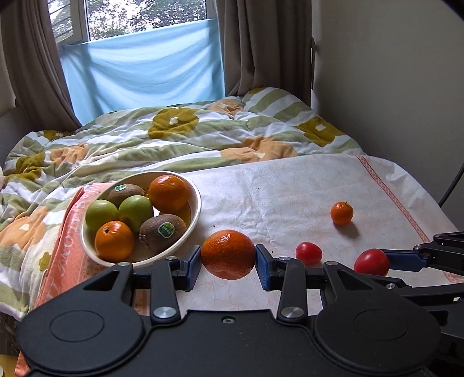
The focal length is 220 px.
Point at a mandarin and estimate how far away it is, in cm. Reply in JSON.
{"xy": [228, 251], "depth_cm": 13.2}
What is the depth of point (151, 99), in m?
1.368
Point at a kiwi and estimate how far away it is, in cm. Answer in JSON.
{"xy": [161, 230], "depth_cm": 25.8}
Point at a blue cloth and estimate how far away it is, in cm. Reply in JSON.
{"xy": [173, 64], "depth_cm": 125.1}
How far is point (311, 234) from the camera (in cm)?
30.0
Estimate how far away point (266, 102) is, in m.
1.103
